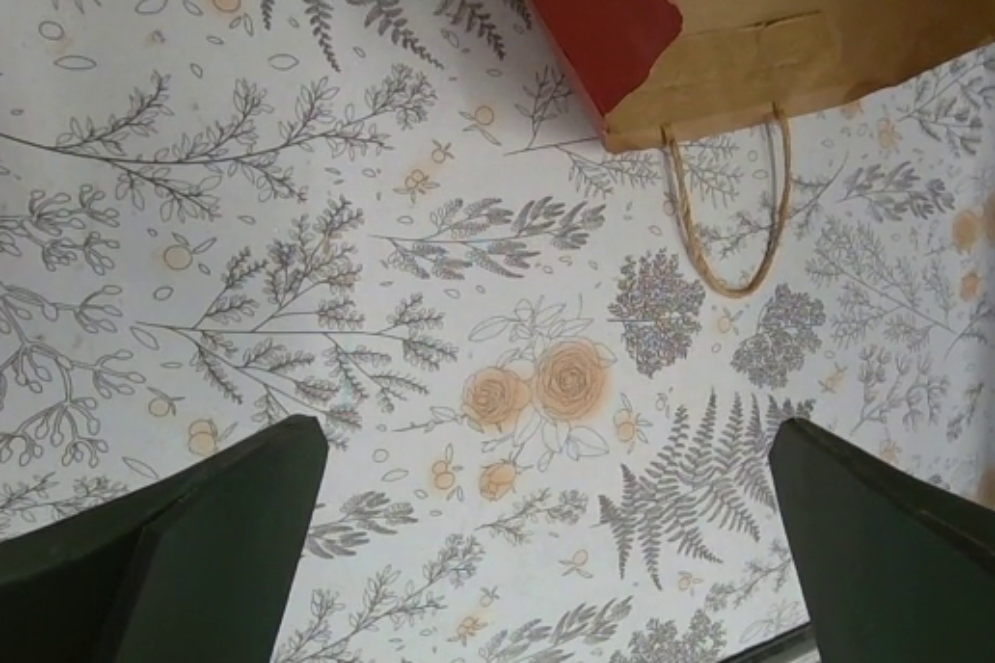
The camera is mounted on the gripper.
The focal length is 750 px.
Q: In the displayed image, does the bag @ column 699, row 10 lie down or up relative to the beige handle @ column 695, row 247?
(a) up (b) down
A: a
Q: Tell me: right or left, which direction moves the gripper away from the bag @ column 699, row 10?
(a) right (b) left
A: b
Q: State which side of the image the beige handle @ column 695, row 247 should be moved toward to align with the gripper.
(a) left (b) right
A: a
